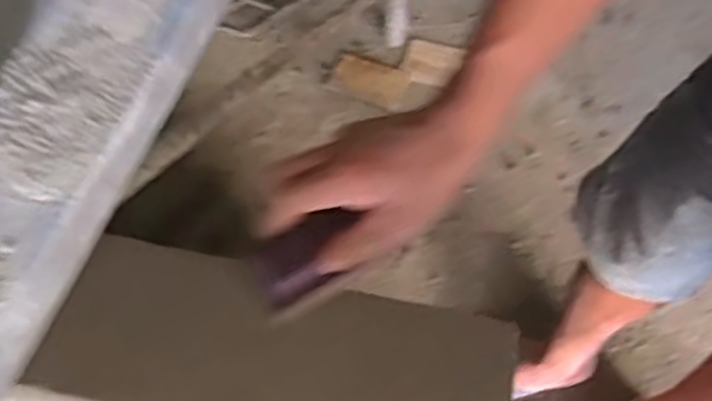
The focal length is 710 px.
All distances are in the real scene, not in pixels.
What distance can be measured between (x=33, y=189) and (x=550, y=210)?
118.0cm

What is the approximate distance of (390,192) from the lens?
17.77 inches

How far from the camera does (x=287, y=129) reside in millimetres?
1454

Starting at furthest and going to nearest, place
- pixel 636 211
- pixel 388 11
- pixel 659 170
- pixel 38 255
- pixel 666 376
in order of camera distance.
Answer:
pixel 388 11 → pixel 666 376 → pixel 636 211 → pixel 659 170 → pixel 38 255

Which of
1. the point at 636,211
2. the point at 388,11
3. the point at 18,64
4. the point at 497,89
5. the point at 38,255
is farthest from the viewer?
the point at 388,11

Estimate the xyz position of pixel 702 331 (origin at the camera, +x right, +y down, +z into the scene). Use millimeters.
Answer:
(600, 224, 1254)

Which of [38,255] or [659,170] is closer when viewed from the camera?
[38,255]

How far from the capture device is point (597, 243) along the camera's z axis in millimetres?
830

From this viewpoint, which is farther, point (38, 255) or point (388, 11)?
point (388, 11)

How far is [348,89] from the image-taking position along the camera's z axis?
1.485m

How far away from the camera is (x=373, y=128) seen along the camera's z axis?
0.475 meters

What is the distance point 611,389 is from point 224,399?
2.898ft

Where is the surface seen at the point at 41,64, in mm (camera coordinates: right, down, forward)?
(-160, -70, 360)

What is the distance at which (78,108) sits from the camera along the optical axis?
13.75 inches

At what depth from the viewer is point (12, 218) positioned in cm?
32.5

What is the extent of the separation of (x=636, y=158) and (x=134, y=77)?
56.0cm

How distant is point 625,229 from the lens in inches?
30.87

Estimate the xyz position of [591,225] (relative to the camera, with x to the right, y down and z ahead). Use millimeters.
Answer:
(274, 28, 832)

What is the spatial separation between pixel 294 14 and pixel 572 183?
69.9cm

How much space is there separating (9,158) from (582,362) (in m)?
1.004

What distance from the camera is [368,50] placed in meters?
1.543

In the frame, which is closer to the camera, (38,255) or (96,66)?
(38,255)

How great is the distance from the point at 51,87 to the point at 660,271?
2.132ft
